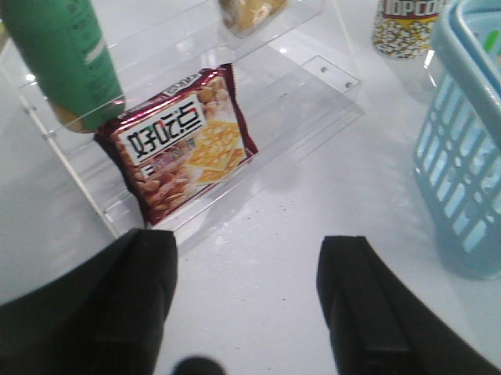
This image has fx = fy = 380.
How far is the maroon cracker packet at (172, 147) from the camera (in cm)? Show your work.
Real size ≈ 13.6 cm
Edges: (124, 177), (238, 107)
Apparent size = √((238 - 124)² + (177 - 107)²) = 134 px
Depth = focal length · real size / apparent size = 380 · 13.6 / 134 = 38.6 cm
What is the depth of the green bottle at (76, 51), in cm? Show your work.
Real size ≈ 6.3 cm
Edges: (32, 73), (103, 39)
Apparent size = √((103 - 32)² + (73 - 39)²) = 79 px
Depth = focal length · real size / apparent size = 380 · 6.3 / 79 = 30.3 cm
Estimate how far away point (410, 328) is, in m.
0.08
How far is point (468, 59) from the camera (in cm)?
27.8
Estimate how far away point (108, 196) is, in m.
0.44
